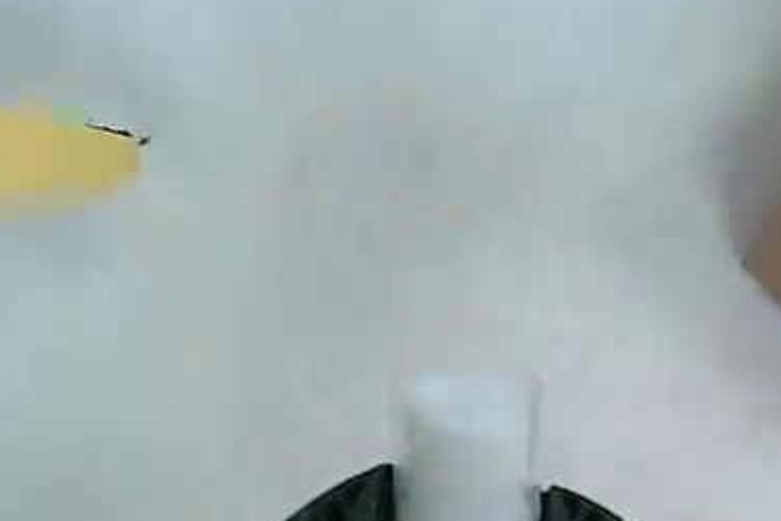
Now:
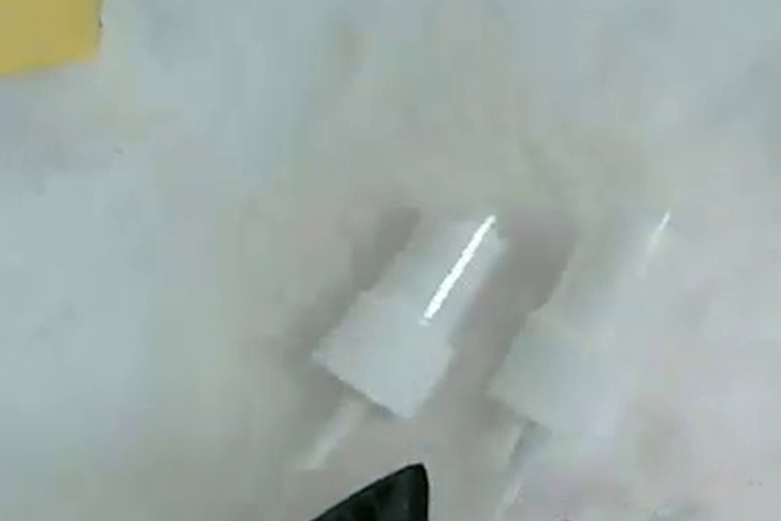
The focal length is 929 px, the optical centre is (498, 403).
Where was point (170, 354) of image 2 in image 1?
[183, 403]
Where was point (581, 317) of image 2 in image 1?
[481, 369]
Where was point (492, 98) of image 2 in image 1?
[415, 217]
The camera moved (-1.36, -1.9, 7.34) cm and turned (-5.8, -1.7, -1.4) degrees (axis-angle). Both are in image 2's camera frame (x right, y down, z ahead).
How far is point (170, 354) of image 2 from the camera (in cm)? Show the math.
In image 1: (183, 403)
Lens distortion: small
With the camera's turn undone = (183, 403) rotated by (5.8, 1.7, 1.4) degrees = (213, 302)
Shift in y = 302 - 354 = -52 px
Pixels from centre = 302 - 403 = -101 px
Depth = (focal length * move down - pixels from centre * move ahead) / shift = (929 * (-1.9) - (-101) * 7.34) / (-52) = (-1765.1 - (-741.34)) / (-52) = -1023.76 / (-52) = 19.7 cm
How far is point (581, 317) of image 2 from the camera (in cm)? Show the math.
In image 1: (481, 369)
Lens distortion: small
With the camera's turn undone = (481, 369) rotated by (5.8, 1.7, 1.4) degrees = (511, 274)
Shift in x = 511 - 581 = -70 px
Pixels from centre = 511 - 498 = 13 px
Depth = (focal length * move right - pixels from centre * move ahead) / shift = (929 * (-1.36) - 13 * 7.34) / (-70) = (-1263.44 - 95.42) / (-70) = -1358.86 / (-70) = 19.4 cm
